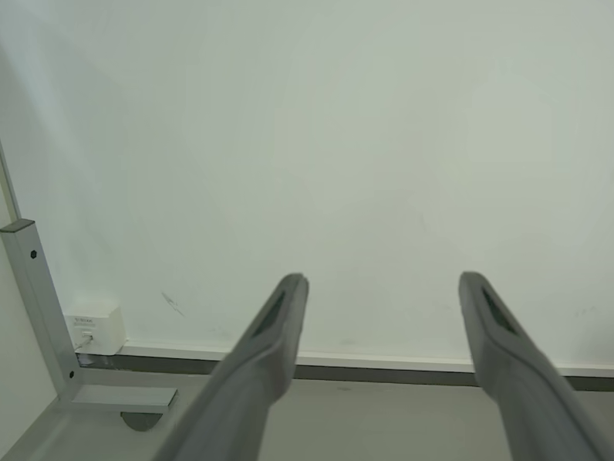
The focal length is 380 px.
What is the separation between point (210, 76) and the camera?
0.62 meters

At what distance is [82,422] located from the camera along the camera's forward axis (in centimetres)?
72.1

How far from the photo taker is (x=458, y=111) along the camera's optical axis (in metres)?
0.58

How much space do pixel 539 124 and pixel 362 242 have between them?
1.165 feet

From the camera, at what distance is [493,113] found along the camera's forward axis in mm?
570

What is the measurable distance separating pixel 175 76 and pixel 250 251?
30.3 centimetres

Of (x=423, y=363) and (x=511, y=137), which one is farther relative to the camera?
(x=423, y=363)

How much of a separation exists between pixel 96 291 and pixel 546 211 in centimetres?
85.6

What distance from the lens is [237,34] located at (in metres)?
0.59

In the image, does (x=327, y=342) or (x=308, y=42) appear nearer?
(x=308, y=42)

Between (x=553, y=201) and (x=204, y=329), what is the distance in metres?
0.71

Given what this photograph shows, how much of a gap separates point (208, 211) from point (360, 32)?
1.259 feet

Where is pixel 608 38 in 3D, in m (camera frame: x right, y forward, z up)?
(0.452, 0.506, 0.294)

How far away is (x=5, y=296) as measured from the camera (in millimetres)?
573

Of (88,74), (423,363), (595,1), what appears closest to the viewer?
(595,1)

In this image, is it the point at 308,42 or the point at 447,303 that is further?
the point at 447,303

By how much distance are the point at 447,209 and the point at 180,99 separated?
46.9 cm

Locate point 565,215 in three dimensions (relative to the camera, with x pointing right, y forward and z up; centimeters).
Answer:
(46.0, 60.6, 2.9)

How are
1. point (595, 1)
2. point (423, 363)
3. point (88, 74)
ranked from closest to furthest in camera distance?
point (595, 1), point (88, 74), point (423, 363)

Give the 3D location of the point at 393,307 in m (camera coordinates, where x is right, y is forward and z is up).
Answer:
(0.168, 0.718, -0.152)

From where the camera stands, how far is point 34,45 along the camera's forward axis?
640 millimetres

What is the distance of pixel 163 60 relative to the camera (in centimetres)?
61.9

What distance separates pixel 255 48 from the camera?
59.4 centimetres
